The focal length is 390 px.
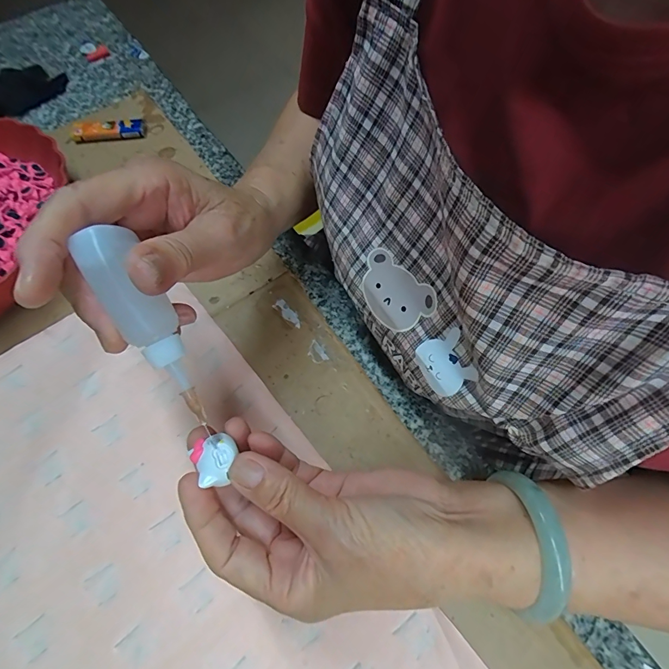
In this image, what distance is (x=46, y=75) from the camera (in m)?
0.51

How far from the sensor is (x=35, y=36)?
55.9cm

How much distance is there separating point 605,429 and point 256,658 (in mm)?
222

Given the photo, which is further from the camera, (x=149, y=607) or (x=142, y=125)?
(x=142, y=125)

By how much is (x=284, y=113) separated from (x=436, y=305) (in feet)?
0.77

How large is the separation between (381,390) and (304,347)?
69mm

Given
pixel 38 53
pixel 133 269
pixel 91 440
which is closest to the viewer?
pixel 133 269

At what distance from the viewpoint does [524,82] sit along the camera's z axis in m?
0.15

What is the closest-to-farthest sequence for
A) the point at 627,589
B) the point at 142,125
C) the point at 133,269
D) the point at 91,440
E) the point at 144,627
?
1. the point at 133,269
2. the point at 627,589
3. the point at 144,627
4. the point at 91,440
5. the point at 142,125

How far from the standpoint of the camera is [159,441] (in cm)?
28.1

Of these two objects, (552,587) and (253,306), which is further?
(253,306)

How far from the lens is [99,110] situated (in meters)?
0.47

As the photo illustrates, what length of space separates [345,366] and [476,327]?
14.2 centimetres

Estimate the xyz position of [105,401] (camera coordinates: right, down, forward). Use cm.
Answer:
(-17.4, 5.1, 29.5)

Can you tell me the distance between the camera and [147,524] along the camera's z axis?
0.26 metres

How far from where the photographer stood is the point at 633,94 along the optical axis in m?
0.13

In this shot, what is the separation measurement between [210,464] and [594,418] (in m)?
0.17

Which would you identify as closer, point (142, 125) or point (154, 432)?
point (154, 432)

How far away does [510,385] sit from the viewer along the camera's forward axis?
0.18 m

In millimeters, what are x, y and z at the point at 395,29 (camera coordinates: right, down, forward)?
(28, -143, 181)

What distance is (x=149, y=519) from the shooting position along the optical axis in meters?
0.26

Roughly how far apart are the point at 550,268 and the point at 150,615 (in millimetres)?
285

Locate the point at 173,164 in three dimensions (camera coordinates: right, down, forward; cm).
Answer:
(-7.5, -7.9, 18.1)
